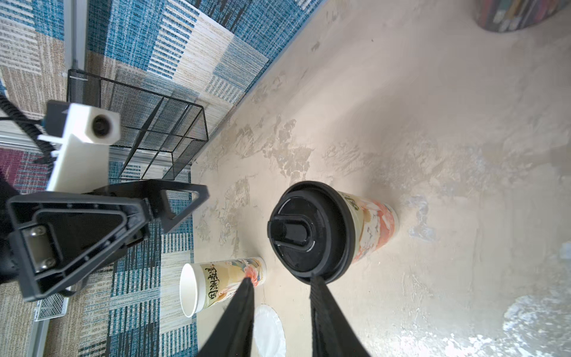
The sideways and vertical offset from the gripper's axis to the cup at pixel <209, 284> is 13.9cm to the left and 24.7cm down.
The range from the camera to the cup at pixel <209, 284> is 37.4cm.
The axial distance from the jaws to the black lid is 7.1cm.
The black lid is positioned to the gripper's right.
